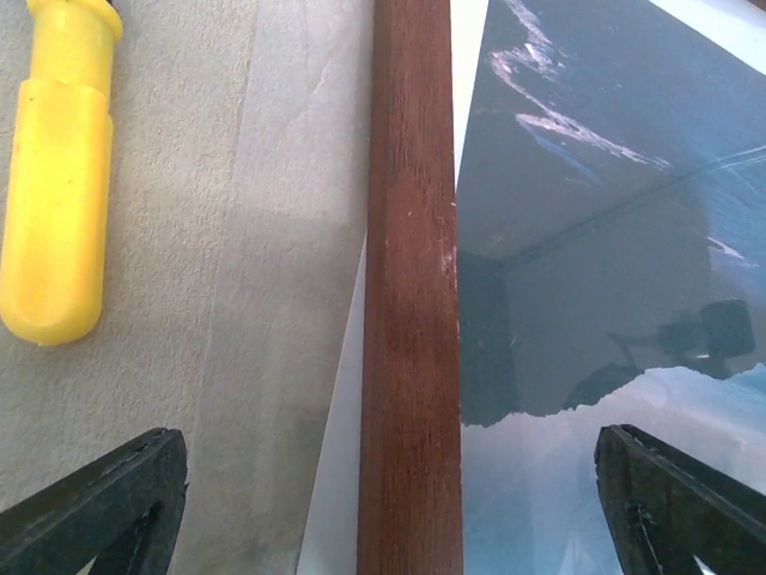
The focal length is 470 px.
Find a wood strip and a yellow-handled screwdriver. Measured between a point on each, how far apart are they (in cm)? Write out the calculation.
Wood strip: pixel (411, 514), depth ~ 10.4 cm
Yellow-handled screwdriver: pixel (54, 238), depth ~ 9.4 cm
Offset in the image plane ~ 9.5 cm
Depth offset = 10.4 - 9.4 = 1.0 cm
Total distance = sqrt(offset in the image plane**2 + depth offset**2) = sqrt(9.5**2 + 1.0**2) = 9.6 cm
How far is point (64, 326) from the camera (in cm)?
9.3
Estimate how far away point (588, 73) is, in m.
0.199
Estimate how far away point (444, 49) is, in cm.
14.7
